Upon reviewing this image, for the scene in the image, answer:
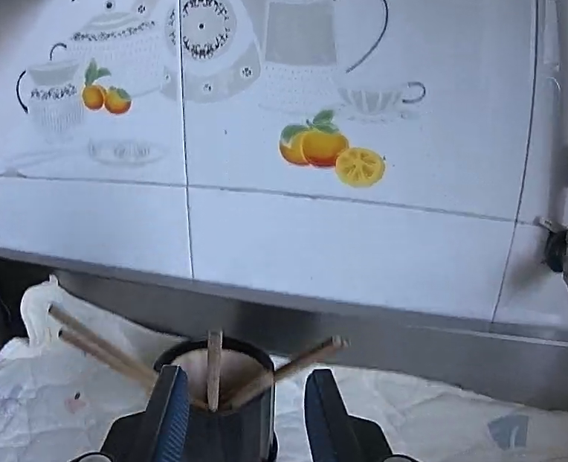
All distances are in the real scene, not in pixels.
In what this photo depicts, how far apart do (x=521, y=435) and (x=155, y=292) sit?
1.387 feet

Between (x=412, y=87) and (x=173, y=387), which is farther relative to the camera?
(x=412, y=87)

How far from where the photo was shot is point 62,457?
37.0cm

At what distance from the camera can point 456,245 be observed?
0.414 meters

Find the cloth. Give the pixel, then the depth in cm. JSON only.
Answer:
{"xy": [465, 459], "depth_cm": 38.3}

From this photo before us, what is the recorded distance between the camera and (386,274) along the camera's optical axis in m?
0.443

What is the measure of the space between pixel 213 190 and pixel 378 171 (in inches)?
6.46

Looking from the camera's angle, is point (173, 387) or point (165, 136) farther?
point (165, 136)

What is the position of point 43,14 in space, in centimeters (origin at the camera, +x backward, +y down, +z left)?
(-42.5, -25.2, 26.6)

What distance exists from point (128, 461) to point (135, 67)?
0.427 metres

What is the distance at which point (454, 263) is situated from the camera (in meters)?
0.421

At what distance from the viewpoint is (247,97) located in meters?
0.414

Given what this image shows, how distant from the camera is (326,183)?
425mm

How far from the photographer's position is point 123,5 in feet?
1.328

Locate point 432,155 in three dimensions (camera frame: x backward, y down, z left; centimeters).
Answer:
(-39.1, -6.8, -13.3)

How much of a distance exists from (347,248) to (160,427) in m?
0.366

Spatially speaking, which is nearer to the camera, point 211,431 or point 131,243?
point 211,431

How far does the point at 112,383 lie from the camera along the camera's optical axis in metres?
0.479
